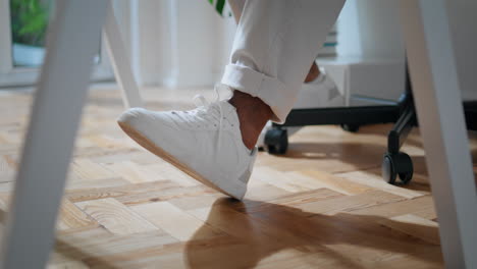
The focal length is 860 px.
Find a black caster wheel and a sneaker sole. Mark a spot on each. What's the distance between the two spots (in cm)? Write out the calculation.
Black caster wheel: pixel (396, 167), depth: about 186.0 cm
Sneaker sole: pixel (167, 157), depth: about 154.1 cm
Offset across the image: about 47.2 cm
Depth offset = 186.0 - 154.1 = 31.9 cm
Total distance = sqrt(offset across the image^2 + depth offset^2) = sqrt(47.2^2 + 31.9^2) = 57.0 cm
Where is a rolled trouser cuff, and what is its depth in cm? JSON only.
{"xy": [261, 89], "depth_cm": 156.5}
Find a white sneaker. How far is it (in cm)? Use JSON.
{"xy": [197, 143], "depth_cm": 155.0}
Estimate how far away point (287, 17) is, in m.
1.55
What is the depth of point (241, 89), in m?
1.57
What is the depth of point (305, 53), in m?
1.55
